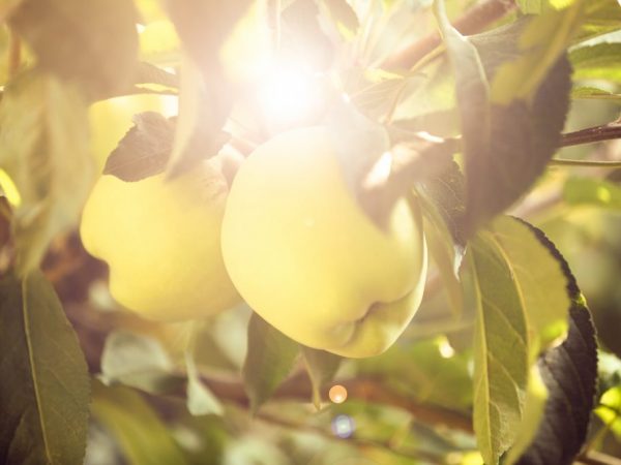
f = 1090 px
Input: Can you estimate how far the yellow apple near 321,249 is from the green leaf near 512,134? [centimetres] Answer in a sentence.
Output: The estimated distance from the yellow apple near 321,249 to the green leaf near 512,134 is 7.8 cm.
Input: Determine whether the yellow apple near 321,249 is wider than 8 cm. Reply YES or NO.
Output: NO
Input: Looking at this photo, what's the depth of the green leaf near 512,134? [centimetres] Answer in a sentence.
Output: In this image, the depth of the green leaf near 512,134 is roughly 34.4 cm.
